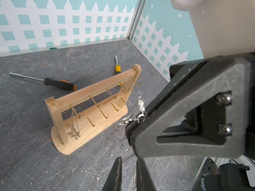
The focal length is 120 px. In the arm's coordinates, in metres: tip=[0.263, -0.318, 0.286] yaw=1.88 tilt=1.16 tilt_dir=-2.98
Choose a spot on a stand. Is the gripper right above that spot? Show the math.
Stand: pixel (98, 88)
Where the gripper would land: (128, 165)
Gap right in the picture ≈ -0.038 m
Gap up in the picture ≈ 0.148 m
Picture right, in the arm's axes = (cos(yaw), sin(yaw)) = (cos(1.88), sin(1.88)) = (-0.304, 0.953)
Picture up, in the arm's axes = (-sin(yaw), cos(yaw)) = (-0.953, -0.304)
Move = gap right × picture right + gap up × picture up = -0.038 × (-0.304, 0.953) + 0.148 × (-0.953, -0.304) = (-0.129, -0.081) m
New position = tip + move = (0.263, -0.318) + (-0.129, -0.081) = (0.134, -0.399) m
Length of the move = √((-0.129)² + (-0.081)²) = 0.152 m
Lined up (within 0.02 m)? 0.152 ≥ 0.02, so no
